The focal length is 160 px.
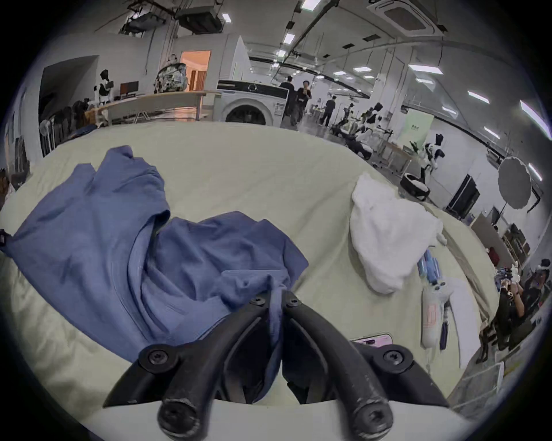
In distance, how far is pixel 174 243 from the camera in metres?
0.150

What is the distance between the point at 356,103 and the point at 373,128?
3255 mm

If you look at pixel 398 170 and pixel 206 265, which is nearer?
pixel 206 265

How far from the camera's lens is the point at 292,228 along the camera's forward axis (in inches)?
9.69

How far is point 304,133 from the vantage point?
2.792ft

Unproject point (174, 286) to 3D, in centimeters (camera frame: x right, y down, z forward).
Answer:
(-8.9, 5.8, 11.9)

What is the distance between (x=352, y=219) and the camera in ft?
0.907

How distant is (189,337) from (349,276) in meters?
0.198

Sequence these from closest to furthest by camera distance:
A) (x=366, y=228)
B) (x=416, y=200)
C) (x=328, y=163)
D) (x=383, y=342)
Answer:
1. (x=383, y=342)
2. (x=366, y=228)
3. (x=328, y=163)
4. (x=416, y=200)

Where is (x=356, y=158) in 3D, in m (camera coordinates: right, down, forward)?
(0.408, -0.313, 0.723)

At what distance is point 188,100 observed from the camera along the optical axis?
34.13 inches

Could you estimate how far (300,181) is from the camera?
361 mm

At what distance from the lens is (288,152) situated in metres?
0.504

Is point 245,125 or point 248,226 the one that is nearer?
point 248,226

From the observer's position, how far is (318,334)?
65mm

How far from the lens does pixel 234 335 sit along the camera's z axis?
0.066 m

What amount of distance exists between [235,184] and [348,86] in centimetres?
801.6

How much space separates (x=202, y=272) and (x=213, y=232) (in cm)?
5.3

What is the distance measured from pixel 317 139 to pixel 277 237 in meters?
0.793

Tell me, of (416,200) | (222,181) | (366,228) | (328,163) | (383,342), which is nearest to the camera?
(383,342)

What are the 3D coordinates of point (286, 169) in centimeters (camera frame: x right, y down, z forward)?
(2.6, -12.9, 39.6)

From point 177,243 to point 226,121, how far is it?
1403 mm

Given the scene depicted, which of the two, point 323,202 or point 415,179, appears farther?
point 415,179
